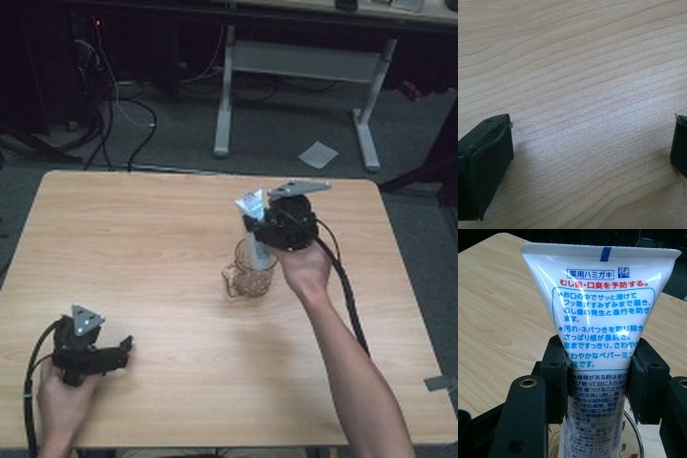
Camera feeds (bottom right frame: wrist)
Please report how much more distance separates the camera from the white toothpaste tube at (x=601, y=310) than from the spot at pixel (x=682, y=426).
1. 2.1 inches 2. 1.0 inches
2
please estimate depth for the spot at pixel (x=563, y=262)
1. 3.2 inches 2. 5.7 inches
1
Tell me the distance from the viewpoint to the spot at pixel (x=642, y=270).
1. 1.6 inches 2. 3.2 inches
2
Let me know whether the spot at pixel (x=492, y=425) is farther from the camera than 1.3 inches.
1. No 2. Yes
2
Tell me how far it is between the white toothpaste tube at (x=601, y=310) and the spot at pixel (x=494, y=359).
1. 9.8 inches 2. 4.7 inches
1
